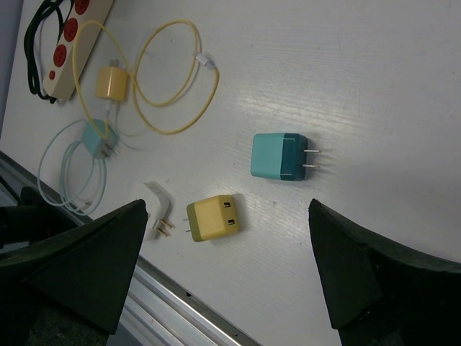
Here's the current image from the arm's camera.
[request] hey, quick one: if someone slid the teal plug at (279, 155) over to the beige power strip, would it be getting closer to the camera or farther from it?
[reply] farther
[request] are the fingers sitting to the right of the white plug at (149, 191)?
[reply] Yes.
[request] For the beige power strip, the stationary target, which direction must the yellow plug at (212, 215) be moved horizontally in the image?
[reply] left
